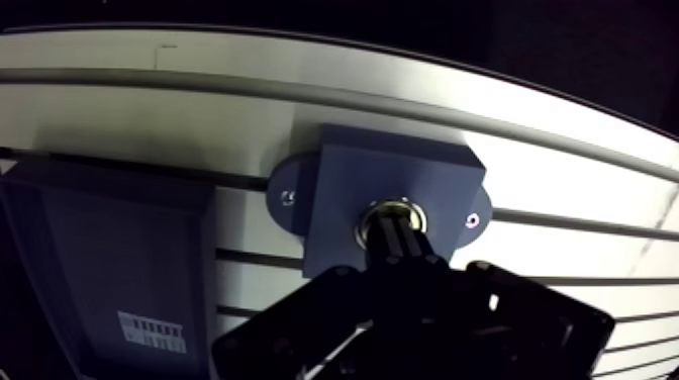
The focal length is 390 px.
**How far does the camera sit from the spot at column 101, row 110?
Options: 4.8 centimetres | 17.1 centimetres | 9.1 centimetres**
17.1 centimetres

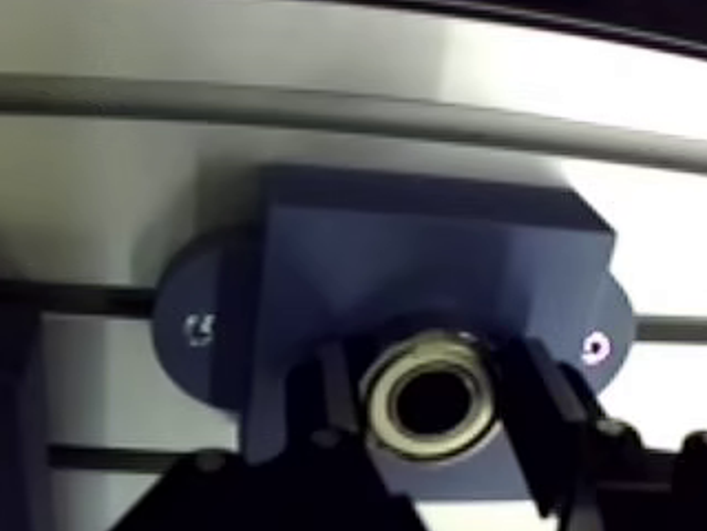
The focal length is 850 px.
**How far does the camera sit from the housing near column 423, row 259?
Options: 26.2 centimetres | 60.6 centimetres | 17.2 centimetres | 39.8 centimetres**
17.2 centimetres

